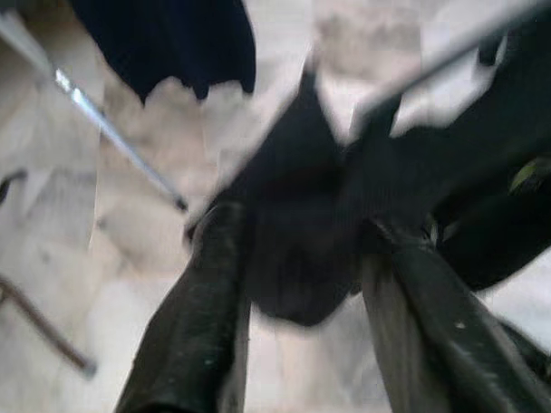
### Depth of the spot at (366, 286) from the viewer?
~88 millimetres.

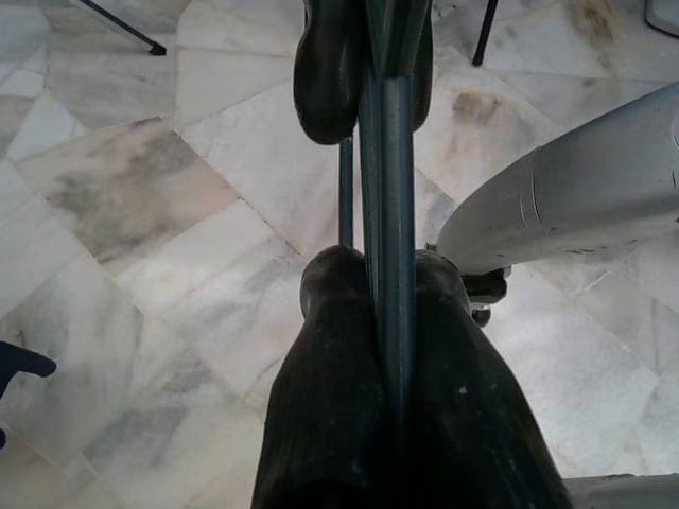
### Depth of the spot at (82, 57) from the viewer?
~1036 millimetres.

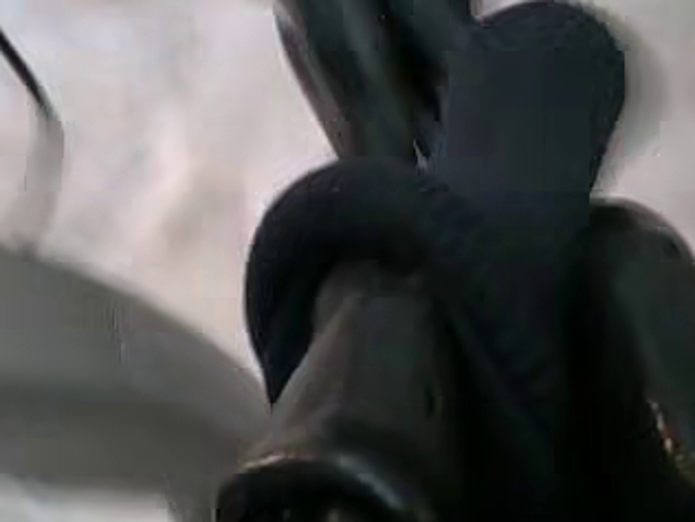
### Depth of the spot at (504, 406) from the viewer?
~70 millimetres.

